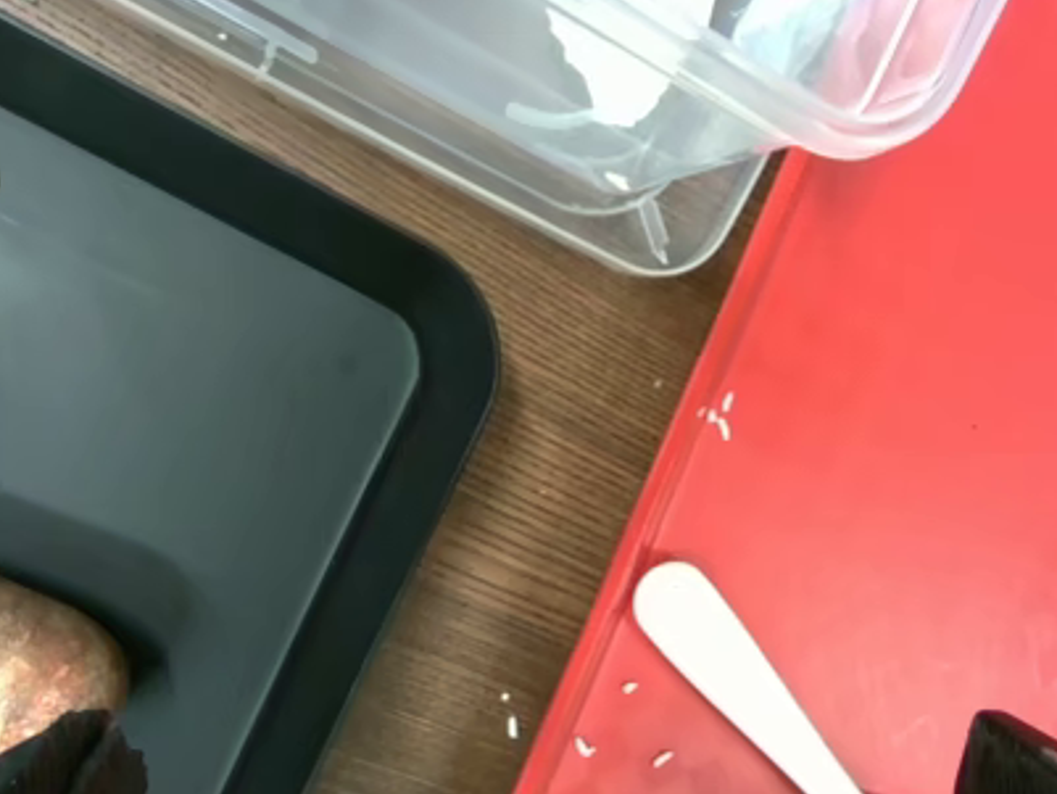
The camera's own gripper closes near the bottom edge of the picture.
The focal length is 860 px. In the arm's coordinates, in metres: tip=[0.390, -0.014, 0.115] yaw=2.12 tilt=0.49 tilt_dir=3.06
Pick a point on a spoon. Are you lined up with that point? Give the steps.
Spoon: pixel (760, 716)
Going straight down, the gripper lands at: (419, 588)
Offset right in the picture ≈ 0.104 m
Offset up in the picture ≈ -0.051 m
Picture right, in the arm's axes = (cos(yaw), sin(yaw)) = (cos(2.12), sin(2.12)) = (-0.522, 0.853)
Picture up, in the arm's axes = (-sin(yaw), cos(yaw)) = (-0.853, -0.522)
Move = offset right × picture right + offset up × picture up = 0.104 × (-0.522, 0.853) + (-0.051) × (-0.853, -0.522) = (-0.011, 0.115) m
Goal = tip + move = (0.390, -0.014) + (-0.011, 0.115) = (0.379, 0.101) m
Distance to move = √((-0.011)² + 0.115²) = 0.116 m
Lined up (within 0.02 m)? 0.116 ≥ 0.02, so no
